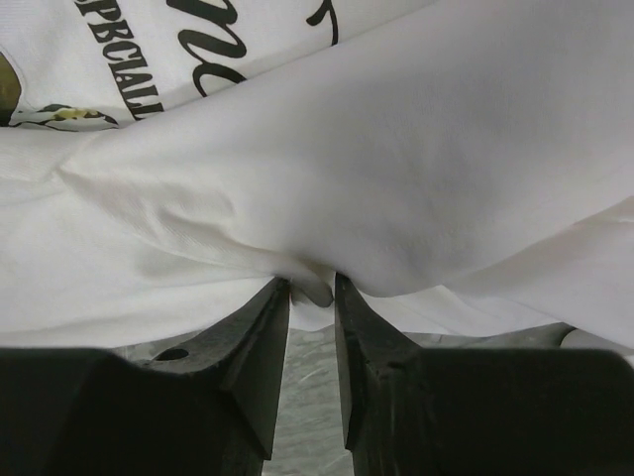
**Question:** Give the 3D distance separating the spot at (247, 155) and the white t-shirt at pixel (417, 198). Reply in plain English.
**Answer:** The white t-shirt at pixel (417, 198) lies at a distance from the spot at (247, 155) of about 6.1 cm.

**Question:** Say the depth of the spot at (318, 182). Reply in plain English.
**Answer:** The camera depth at the spot at (318, 182) is 13.4 cm.

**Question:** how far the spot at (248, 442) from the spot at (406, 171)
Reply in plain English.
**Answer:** The spot at (248, 442) and the spot at (406, 171) sit about 9.5 cm from each other.

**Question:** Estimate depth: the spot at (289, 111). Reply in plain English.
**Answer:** From the viewpoint of this photo, the spot at (289, 111) is 12.1 cm away.

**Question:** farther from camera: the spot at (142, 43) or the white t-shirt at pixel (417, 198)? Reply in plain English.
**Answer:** Given the spot at (142, 43) and the white t-shirt at pixel (417, 198), the farther one from the lens is the white t-shirt at pixel (417, 198).

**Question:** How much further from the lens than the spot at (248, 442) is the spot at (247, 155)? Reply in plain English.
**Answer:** From the viewpoint, the spot at (247, 155) is farther than the spot at (248, 442) by approximately 4.6 cm.

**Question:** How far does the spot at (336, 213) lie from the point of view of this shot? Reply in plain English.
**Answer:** The estimated depth of the spot at (336, 213) from the camera is 14.1 cm.

